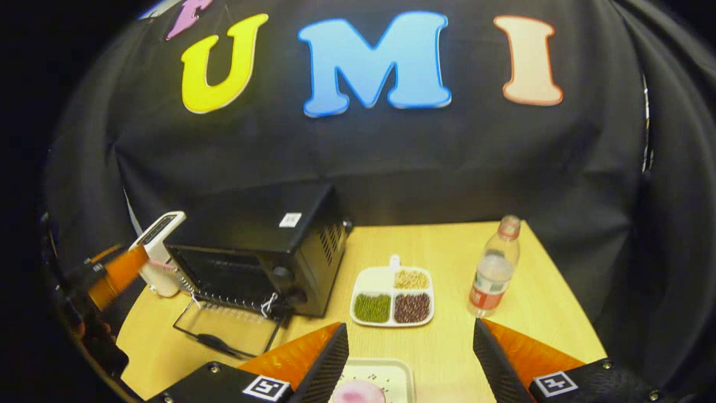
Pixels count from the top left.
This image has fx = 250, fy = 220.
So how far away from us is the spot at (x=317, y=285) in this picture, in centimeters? About 39.2 cm
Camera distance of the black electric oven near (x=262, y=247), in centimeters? About 34.7 cm
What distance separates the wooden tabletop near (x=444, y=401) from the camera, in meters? About 0.219 m
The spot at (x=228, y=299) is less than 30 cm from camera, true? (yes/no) No
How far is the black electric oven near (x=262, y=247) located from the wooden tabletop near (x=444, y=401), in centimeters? About 37.2 cm
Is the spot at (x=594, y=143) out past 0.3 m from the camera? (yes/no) Yes
